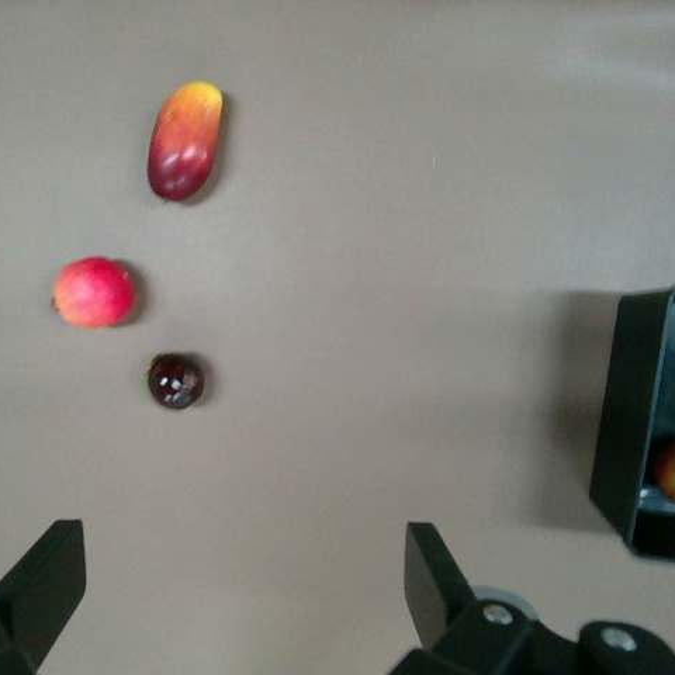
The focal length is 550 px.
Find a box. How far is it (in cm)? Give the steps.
Location: (647, 408)
Edges: (656, 291), (656, 558)
Size in pixels = 558 - 291 = 267 px
True size ~ 23.5 cm
Distance from the camera = focal length * true size / size in pixels = 550 * 23.5 / 267 = 48.4 cm
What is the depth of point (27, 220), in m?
0.61
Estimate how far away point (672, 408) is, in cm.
55.2
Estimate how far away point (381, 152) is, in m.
0.56
